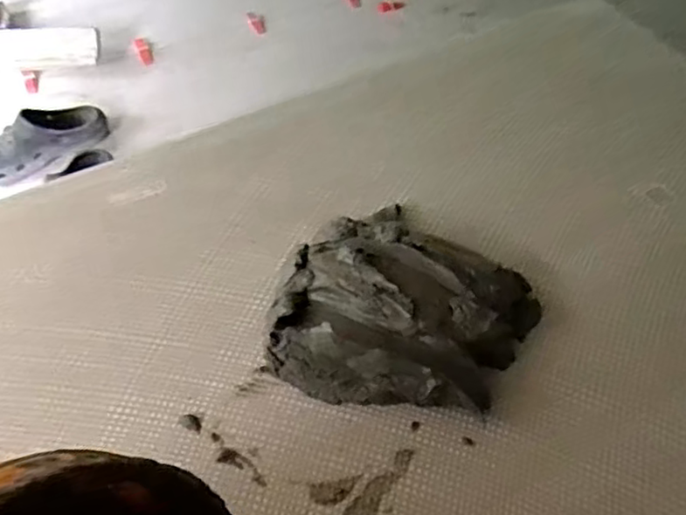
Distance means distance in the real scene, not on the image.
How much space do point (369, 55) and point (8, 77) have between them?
2.612ft

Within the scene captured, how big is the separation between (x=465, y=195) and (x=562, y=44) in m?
0.323

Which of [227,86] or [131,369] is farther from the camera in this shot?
[227,86]

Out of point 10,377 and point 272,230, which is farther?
point 272,230

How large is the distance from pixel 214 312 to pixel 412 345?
0.210 meters

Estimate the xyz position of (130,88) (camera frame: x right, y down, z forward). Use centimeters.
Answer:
(-44.8, -35.5, 147.2)

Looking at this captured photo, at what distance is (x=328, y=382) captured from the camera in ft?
1.883

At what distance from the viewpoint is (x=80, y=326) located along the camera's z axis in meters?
0.649

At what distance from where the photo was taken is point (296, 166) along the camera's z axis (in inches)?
29.96

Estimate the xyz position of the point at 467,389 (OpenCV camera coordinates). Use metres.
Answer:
(0.110, 0.117, 0.557)

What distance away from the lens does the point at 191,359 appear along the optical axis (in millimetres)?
623

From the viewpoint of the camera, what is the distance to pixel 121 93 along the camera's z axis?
146.3 cm

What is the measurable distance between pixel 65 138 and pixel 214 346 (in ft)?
2.808

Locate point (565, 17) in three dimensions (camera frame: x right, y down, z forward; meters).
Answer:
(0.321, -0.343, 0.938)

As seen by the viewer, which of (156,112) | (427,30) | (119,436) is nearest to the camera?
(119,436)

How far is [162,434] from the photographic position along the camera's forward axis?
1.871 ft

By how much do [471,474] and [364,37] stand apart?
1.341 m

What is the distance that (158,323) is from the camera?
25.46 inches

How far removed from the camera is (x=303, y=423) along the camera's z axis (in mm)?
572

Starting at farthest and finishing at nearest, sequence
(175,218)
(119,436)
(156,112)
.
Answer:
1. (156,112)
2. (175,218)
3. (119,436)

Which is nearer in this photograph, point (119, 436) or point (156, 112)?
point (119, 436)

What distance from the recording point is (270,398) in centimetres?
59.0

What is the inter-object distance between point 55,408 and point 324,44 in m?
1.390
